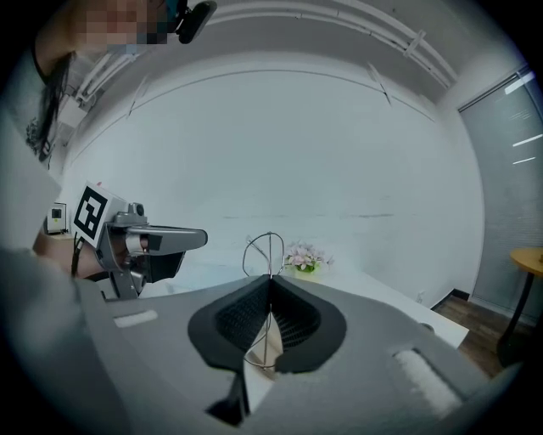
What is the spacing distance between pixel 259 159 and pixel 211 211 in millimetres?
369

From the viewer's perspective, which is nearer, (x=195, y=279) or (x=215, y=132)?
(x=195, y=279)

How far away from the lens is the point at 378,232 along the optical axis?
0.607 metres

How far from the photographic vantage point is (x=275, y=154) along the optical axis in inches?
25.15

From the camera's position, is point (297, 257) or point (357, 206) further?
point (357, 206)

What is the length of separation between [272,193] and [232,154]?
0.310 metres

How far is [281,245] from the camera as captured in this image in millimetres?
624

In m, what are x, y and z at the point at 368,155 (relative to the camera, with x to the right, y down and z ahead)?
(0.581, -0.357, 0.626)

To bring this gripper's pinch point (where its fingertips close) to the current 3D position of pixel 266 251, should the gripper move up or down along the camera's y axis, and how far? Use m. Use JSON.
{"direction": "down", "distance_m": 0.130}

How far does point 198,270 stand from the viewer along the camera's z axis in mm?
523

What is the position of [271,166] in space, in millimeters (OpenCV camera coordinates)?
(-5, -248, 637)

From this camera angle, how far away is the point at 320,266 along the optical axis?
0.467 meters

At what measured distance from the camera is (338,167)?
0.629m

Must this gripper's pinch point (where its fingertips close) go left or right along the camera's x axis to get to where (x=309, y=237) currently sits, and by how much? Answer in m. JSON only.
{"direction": "right", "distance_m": 0.192}

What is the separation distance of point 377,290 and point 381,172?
0.653 metres

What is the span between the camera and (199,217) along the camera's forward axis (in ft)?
2.087

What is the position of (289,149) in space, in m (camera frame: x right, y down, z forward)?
(0.094, -0.352, 0.638)

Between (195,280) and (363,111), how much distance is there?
1.372 meters

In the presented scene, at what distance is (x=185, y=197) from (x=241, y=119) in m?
0.559

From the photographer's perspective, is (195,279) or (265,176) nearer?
(195,279)

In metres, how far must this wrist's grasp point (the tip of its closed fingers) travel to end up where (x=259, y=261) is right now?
0.549

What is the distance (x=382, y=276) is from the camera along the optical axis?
59.1 cm

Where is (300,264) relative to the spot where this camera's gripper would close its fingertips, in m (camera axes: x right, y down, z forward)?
(0.123, 0.148, 0.388)

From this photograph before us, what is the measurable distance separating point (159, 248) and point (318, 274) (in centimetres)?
66.8

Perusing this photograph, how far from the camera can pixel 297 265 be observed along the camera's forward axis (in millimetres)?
546
